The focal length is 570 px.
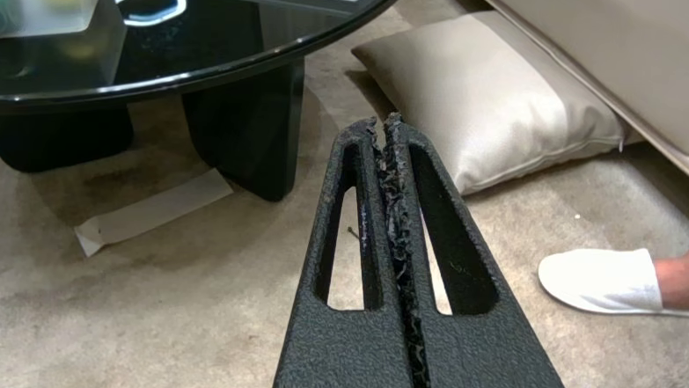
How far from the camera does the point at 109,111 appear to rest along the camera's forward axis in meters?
1.047

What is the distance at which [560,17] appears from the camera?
1.080 meters

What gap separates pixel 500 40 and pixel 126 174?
0.790m

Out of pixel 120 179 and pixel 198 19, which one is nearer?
pixel 198 19

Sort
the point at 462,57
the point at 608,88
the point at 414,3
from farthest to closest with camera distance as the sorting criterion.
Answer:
the point at 414,3
the point at 462,57
the point at 608,88

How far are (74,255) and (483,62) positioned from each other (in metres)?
0.817

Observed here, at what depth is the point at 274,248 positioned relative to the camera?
94.4 cm

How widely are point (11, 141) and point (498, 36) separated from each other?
96.6 cm

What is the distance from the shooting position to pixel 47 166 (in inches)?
42.60

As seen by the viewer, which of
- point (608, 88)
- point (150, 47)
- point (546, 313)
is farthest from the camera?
point (608, 88)

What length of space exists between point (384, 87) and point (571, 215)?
445 millimetres

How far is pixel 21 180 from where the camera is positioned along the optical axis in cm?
106.0

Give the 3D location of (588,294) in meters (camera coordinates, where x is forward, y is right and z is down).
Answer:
(0.865, 0.361, 0.146)

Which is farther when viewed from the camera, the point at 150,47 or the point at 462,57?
the point at 462,57

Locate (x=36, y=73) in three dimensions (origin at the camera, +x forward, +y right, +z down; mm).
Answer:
(581, -322, -127)

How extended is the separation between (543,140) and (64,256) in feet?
2.750

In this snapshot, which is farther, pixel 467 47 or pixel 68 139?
pixel 467 47

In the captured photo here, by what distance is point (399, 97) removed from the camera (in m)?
1.151

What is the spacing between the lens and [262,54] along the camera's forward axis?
613 mm

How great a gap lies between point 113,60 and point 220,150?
0.441 m

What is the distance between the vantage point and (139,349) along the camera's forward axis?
811mm

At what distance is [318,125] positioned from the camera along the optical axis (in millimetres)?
1175

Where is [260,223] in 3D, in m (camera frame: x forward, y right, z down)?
(0.983, -0.144, 0.048)
